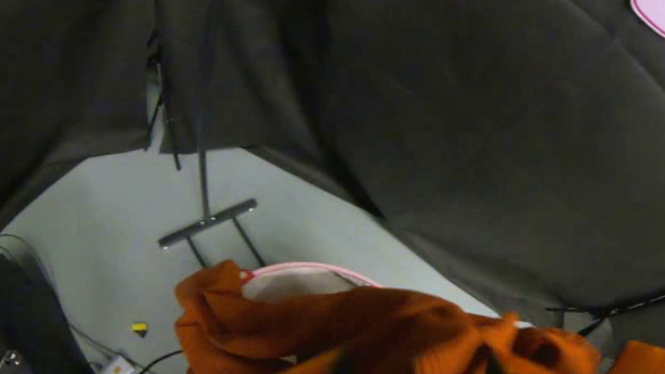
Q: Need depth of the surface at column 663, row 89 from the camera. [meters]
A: About 0.348 m from the camera.
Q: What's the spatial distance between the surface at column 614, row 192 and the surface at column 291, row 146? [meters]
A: Close to 0.922 m.
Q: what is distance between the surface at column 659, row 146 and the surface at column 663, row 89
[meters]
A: Somewhere around 0.134 m.
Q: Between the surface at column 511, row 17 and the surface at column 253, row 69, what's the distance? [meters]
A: Around 0.669 m, point to point.
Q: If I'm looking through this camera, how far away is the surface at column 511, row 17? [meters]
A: Estimated at 0.438 m.
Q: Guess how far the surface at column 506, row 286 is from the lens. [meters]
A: Estimated at 0.982 m.
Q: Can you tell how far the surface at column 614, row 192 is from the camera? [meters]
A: Estimated at 0.534 m.
